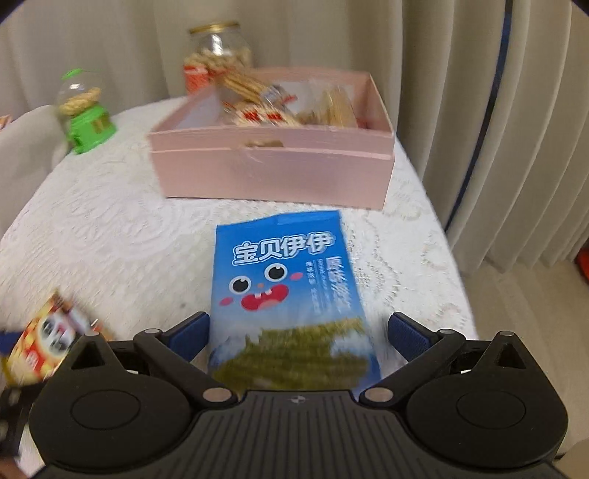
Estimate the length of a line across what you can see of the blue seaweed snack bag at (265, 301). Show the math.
Real size ≈ 8.6 cm
Opposite edges: (211, 300), (360, 303)
Apparent size = √((360 - 211)² + (303 - 300)²) = 149 px
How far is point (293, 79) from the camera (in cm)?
32.9
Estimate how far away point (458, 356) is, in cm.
7.5
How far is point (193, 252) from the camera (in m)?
0.208
